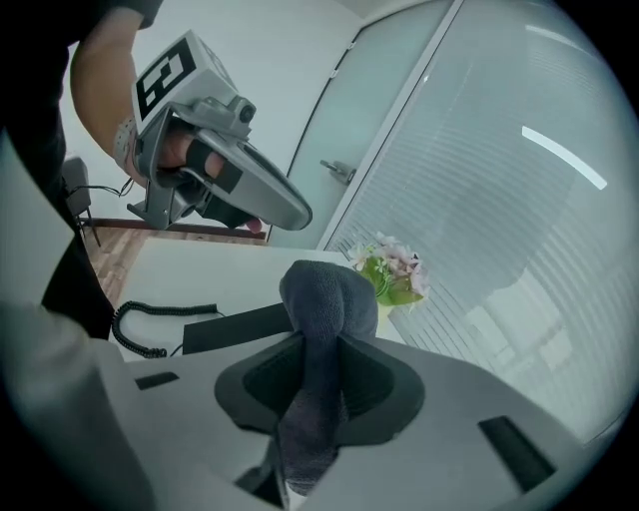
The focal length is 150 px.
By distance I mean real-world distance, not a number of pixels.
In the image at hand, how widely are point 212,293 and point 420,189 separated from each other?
0.557 m

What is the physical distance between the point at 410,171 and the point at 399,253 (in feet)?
0.902

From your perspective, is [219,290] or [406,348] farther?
[219,290]

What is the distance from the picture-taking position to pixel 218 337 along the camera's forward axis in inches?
6.09

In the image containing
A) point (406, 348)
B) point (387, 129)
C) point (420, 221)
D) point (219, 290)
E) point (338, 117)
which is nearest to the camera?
point (406, 348)

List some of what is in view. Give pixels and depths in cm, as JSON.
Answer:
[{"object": "cloth", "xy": [326, 303], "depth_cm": 10.5}, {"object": "phone", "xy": [241, 324], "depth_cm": 17.1}]

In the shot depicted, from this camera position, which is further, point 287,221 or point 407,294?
point 407,294

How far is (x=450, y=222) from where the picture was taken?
0.954 ft

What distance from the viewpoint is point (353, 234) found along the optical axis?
1.864 feet

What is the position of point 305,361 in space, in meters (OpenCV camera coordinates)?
(-0.010, 0.076, 0.095)

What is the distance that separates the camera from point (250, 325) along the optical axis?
0.562ft

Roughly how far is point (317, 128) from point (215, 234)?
1362 millimetres

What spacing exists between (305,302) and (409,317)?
1.262 ft

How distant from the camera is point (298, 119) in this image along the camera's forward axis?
0.964 metres

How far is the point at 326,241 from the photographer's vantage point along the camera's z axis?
2.232 feet

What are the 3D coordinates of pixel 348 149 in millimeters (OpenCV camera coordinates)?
(139, -493, 610)

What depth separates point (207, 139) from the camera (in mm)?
75

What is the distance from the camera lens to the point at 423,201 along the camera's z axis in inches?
13.71
